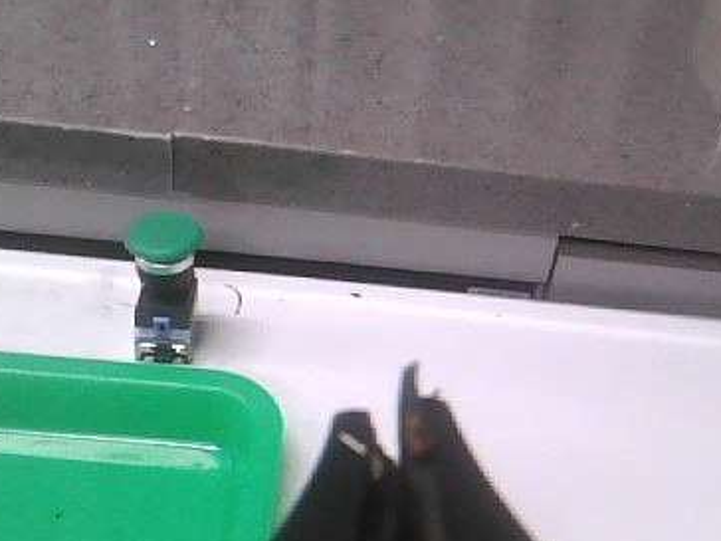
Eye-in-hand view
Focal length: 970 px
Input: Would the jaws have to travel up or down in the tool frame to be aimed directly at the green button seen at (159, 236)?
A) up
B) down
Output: B)
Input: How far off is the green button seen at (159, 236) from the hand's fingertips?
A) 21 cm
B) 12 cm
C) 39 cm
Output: C)
